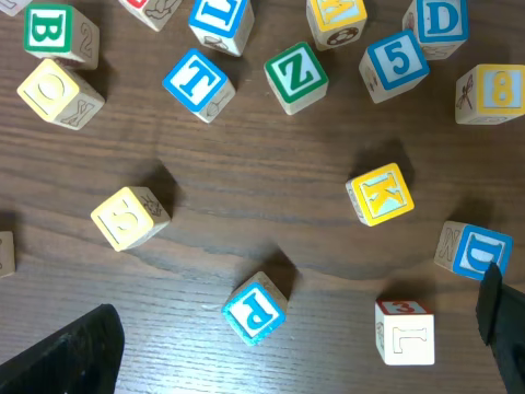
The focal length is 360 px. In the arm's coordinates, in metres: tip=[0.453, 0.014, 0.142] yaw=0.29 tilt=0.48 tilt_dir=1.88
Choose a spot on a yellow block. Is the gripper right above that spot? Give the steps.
Yellow block: at (48, 89)
Spot straight below the gripper: (295, 258)
Offset right in the image ≈ -0.152 m
Offset up in the image ≈ 0.106 m
Image right, in the arm's axes = (cos(yaw), sin(yaw)) = (cos(0.29), sin(0.29)) = (0.958, 0.286)
Image up, in the arm's axes = (-sin(yaw), cos(yaw)) = (-0.286, 0.958)
Move = offset right · image right + offset up · image up = -0.152 · (0.958, 0.286) + 0.106 · (-0.286, 0.958) = (-0.176, 0.058) m
New position = tip + move = (0.453, 0.014) + (-0.176, 0.058) = (0.277, 0.072) m
Length of the move = √((-0.176)² + 0.058²) = 0.185 m
Lined up (within 0.02 m)? 0.185 ≥ 0.02, so no
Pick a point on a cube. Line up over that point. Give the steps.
Cube: at (255, 308)
Spot straight below the gripper: (295, 258)
Offset right in the image ≈ -0.024 m
Offset up in the image ≈ -0.026 m
Image right, in the arm's axes = (cos(yaw), sin(yaw)) = (cos(0.29), sin(0.29)) = (0.958, 0.286)
Image up, in the arm's axes = (-sin(yaw), cos(yaw)) = (-0.286, 0.958)
Move = offset right · image right + offset up · image up = -0.024 · (0.958, 0.286) + (-0.026) · (-0.286, 0.958) = (-0.016, -0.032) m
New position = tip + move = (0.453, 0.014) + (-0.016, -0.032) = (0.437, -0.018) m
Length of the move = √((-0.016)² + (-0.032)²) = 0.036 m
Already lined up (within 0.02 m)? 0.036 ≥ 0.02, so no
